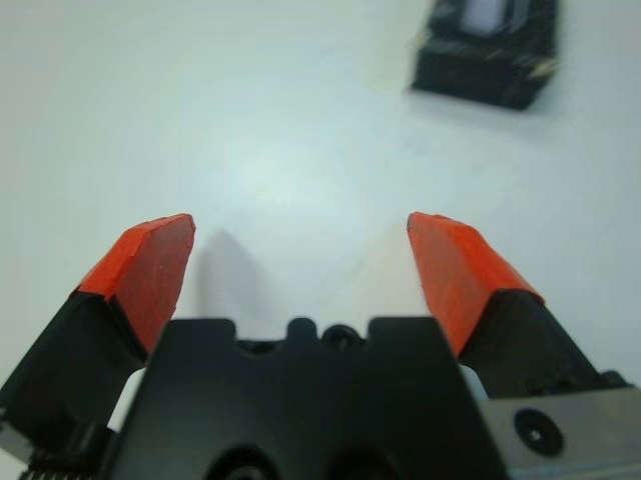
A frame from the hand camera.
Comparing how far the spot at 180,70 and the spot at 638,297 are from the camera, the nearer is the spot at 638,297.
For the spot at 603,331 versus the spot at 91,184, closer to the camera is the spot at 603,331.
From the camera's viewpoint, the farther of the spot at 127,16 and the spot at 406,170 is the spot at 127,16.
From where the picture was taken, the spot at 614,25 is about 0.16 m away.
